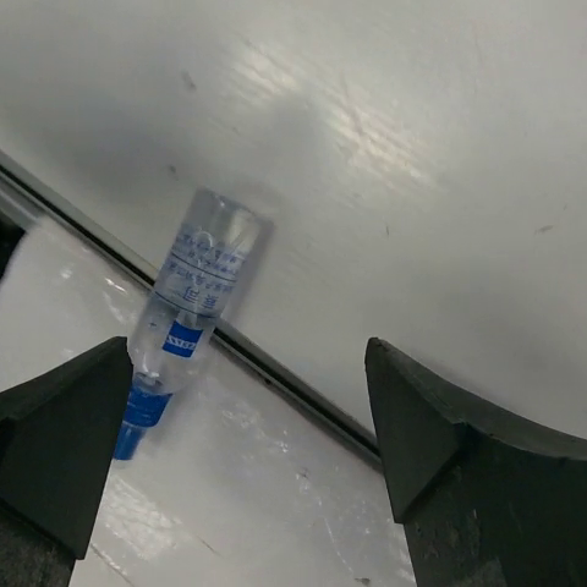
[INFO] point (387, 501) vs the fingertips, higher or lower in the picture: lower
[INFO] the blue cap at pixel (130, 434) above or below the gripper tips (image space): below
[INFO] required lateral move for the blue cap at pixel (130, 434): left
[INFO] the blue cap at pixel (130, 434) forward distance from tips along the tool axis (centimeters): 0.9
